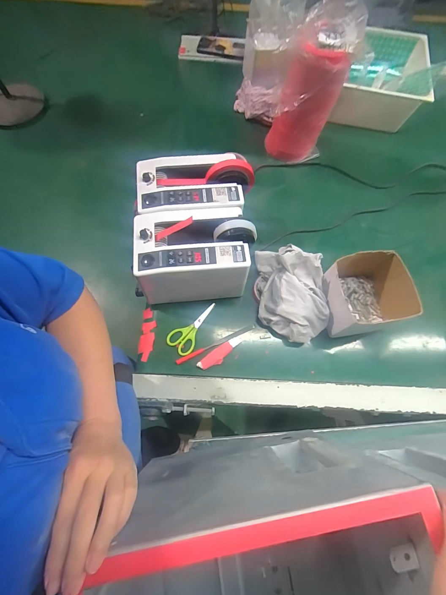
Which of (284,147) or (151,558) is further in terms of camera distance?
(284,147)

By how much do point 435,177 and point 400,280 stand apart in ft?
1.37

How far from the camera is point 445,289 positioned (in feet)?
2.04

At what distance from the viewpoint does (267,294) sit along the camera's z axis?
1.883 feet

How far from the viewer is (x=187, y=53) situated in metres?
0.91

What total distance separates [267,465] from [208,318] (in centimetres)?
30.4

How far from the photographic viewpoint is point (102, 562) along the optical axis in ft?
0.66

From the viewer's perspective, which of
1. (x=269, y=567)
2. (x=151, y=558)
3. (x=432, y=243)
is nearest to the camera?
(x=151, y=558)

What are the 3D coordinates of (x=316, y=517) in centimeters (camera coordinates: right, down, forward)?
(7.6, 17.7, 21.7)

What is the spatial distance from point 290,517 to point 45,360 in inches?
9.84

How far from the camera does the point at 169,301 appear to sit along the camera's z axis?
0.59 meters

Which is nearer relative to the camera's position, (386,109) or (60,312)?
(60,312)

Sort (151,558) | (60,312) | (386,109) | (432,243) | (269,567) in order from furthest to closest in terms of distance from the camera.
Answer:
(386,109) → (432,243) → (269,567) → (60,312) → (151,558)

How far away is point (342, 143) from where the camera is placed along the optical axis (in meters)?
0.79

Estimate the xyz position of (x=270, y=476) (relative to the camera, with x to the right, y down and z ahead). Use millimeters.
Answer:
(61, 230, 346)

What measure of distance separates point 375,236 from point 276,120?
0.37m

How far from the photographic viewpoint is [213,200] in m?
0.53

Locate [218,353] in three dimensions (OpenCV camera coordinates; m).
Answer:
(-0.008, 0.117, 0.557)

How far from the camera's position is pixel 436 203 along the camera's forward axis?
726mm

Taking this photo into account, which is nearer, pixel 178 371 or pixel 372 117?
pixel 178 371

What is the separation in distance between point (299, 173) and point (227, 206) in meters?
0.32

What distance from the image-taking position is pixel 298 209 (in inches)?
27.29

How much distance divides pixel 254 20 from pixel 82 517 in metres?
1.12
